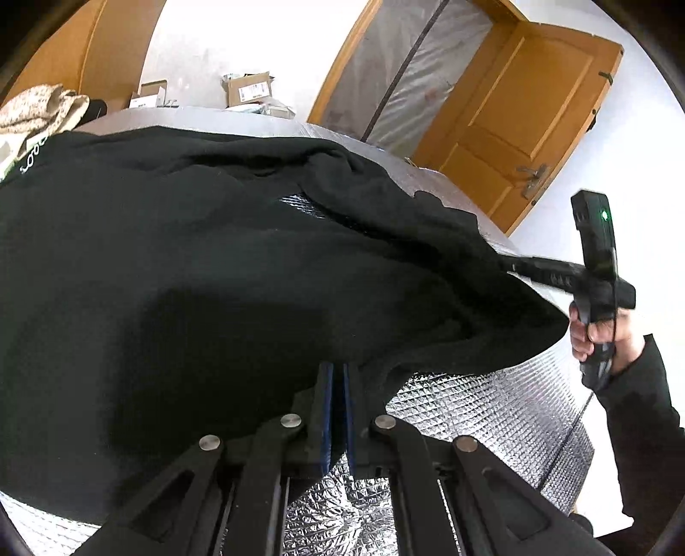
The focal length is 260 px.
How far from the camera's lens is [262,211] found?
18.6cm

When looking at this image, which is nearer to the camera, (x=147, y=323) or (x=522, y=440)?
(x=147, y=323)

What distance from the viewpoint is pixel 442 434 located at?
5.23 inches

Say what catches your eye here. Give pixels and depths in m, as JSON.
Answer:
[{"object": "unfolded black garment", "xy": [180, 265], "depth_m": 0.130}]

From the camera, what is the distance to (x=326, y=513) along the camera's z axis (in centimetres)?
8.3

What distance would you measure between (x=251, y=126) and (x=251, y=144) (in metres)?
0.198

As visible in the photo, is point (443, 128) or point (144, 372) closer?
point (144, 372)

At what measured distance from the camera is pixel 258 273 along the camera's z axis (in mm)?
149

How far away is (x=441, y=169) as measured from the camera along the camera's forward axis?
4.467ft

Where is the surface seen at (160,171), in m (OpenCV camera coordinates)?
(-0.150, -0.107, 0.162)

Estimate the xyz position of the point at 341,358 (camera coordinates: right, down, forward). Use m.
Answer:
(0.001, 0.031, 0.136)

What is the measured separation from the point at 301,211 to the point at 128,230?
136 millimetres

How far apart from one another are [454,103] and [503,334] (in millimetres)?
1784

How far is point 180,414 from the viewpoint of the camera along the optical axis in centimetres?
9.0

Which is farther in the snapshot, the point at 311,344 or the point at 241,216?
the point at 241,216

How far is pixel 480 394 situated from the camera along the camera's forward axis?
0.166 meters

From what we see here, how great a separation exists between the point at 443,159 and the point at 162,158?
159.5 cm

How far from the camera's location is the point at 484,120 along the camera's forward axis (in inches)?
40.43
